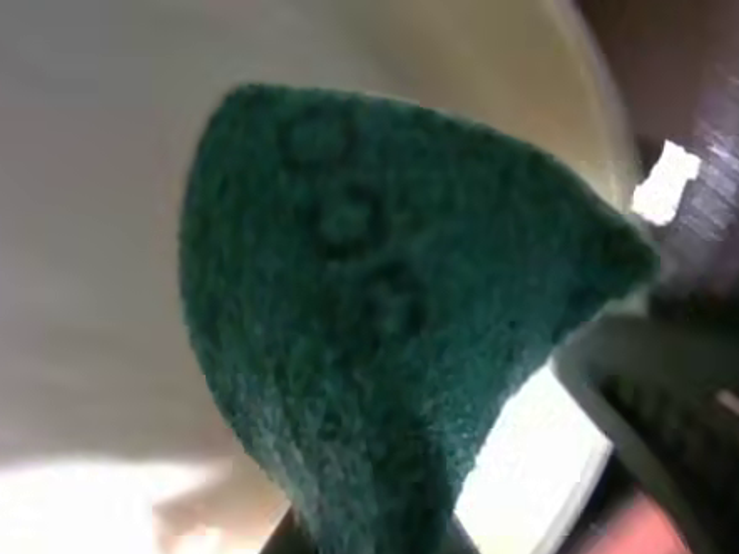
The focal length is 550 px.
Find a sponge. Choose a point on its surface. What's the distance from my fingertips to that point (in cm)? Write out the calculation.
Where the fingertips would meet: pixel (365, 494), depth: about 9.5 cm
Sponge: pixel (383, 353), depth: about 6.6 cm
Forward = object depth - fingertip depth = 6.6 - 9.5 = -2.9 cm
Right of the fingertips: about 0.2 cm
Down from the fingertips: about -2.7 cm
Straight-line distance = sqrt(forward^2 + right^2 + down^2) = sqrt((-2.9)^2 + 0.2^2 + (-2.7)^2) = 4.0 cm
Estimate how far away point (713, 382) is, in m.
0.083
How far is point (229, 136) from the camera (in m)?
0.071
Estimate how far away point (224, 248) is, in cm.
7.1
